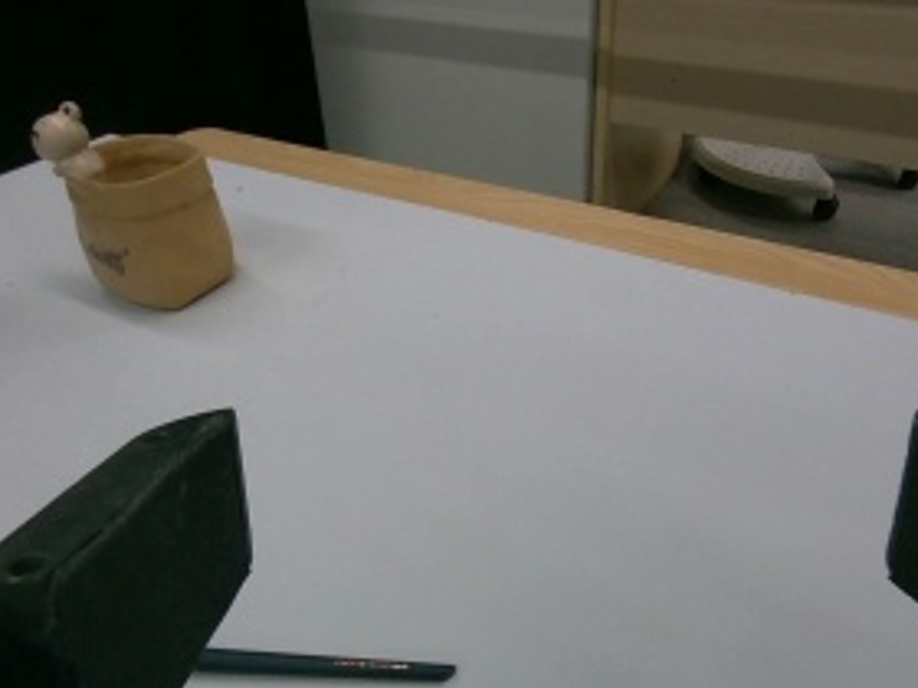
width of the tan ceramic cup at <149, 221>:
7.4 centimetres.
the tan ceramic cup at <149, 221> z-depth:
37.1 centimetres.
